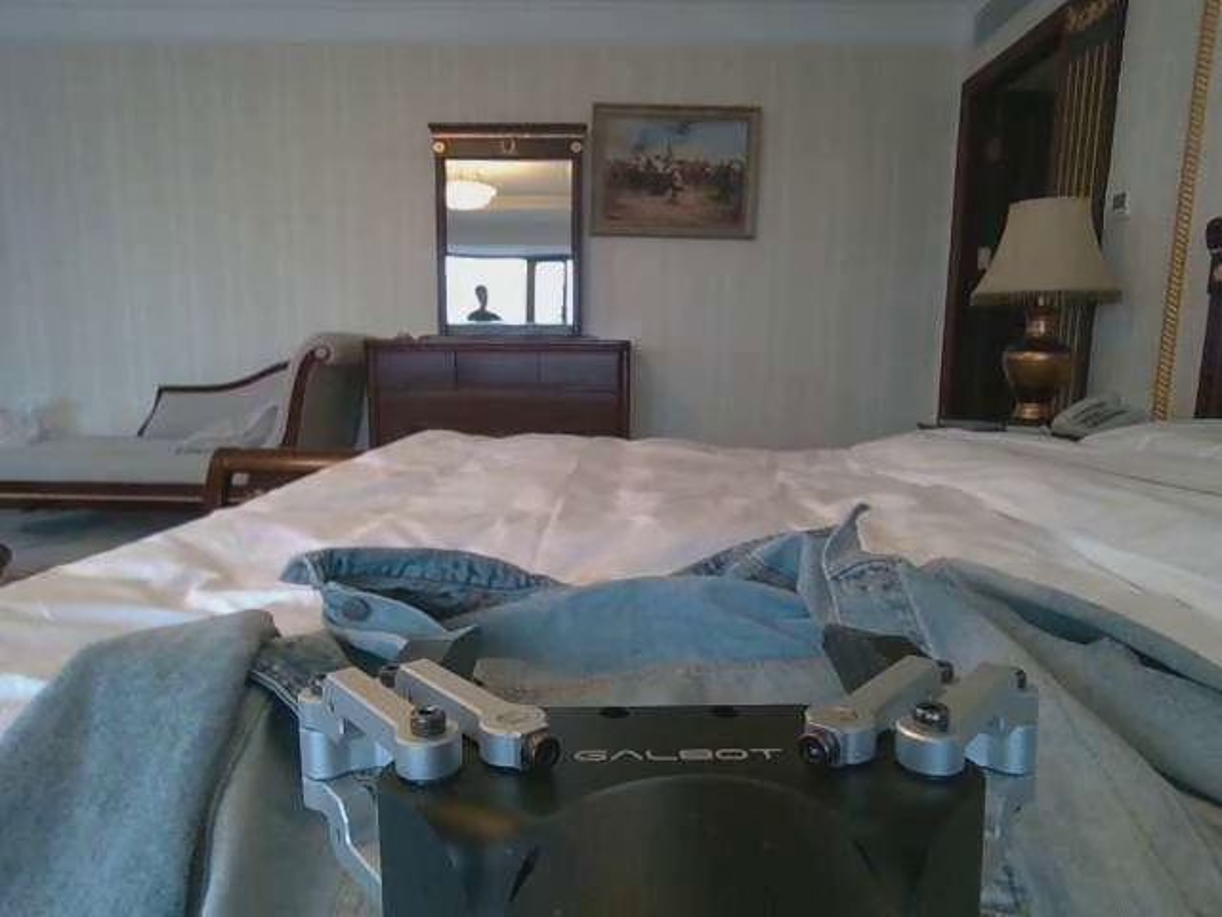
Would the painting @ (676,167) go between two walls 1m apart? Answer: Yes.
